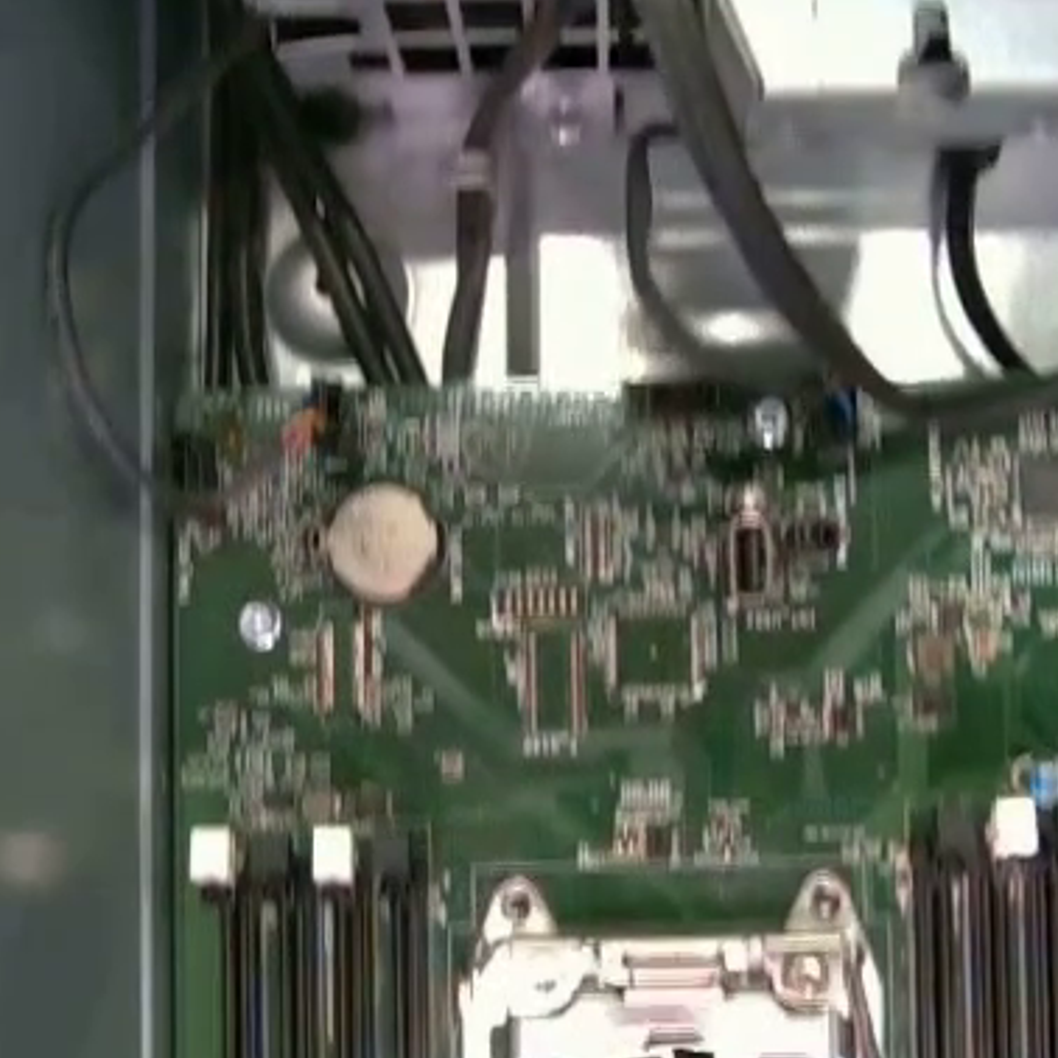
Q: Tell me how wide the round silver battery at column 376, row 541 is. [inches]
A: 0.8 inches
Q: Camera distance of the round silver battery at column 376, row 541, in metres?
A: I'd say 0.200 metres.
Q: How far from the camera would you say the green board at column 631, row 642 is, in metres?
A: Depth: 0.204 metres.
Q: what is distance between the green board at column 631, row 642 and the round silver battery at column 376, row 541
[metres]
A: Approximately 0.049 metres.
